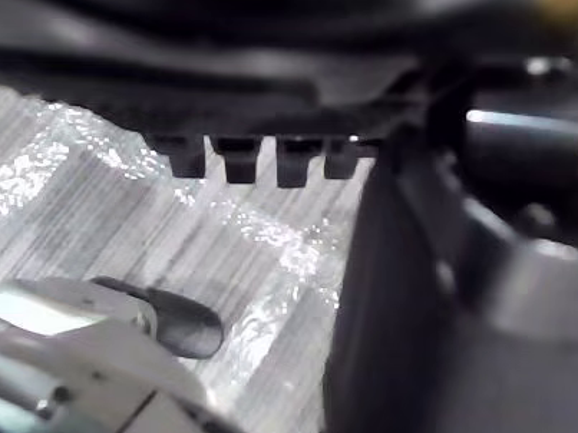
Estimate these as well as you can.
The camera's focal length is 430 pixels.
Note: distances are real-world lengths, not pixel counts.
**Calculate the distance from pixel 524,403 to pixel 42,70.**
About 6.5 centimeters.

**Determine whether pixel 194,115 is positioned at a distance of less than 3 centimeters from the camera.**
No.

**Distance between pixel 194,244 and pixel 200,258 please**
About 2.1 centimeters.

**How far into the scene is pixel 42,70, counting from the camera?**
About 4.9 centimeters.

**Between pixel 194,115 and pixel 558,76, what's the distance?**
About 4.5 centimeters.

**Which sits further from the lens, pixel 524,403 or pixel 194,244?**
Pixel 194,244.

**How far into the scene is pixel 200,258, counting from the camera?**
About 59.9 centimeters.

